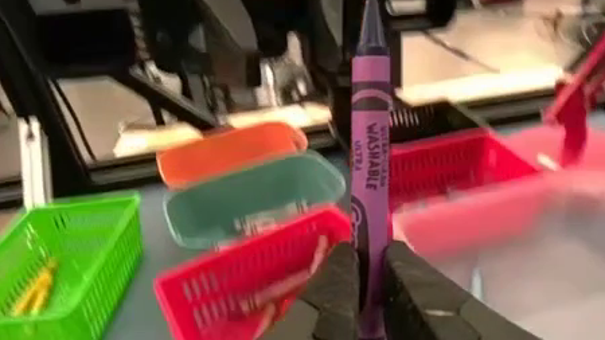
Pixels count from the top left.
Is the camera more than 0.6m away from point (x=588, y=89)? no
